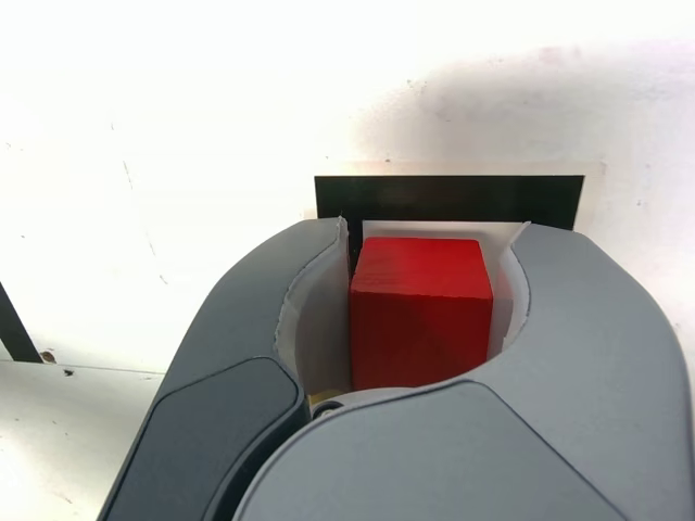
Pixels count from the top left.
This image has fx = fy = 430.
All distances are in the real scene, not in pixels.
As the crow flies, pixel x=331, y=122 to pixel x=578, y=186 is 3.6 inches.
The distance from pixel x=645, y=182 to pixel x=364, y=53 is 4.2 inches.
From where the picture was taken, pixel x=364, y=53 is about 5.5 inches away.
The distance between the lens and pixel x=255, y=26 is 5.6 inches.
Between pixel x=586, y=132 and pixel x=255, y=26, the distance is 4.6 inches.
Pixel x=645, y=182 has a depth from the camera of 5.8 inches.
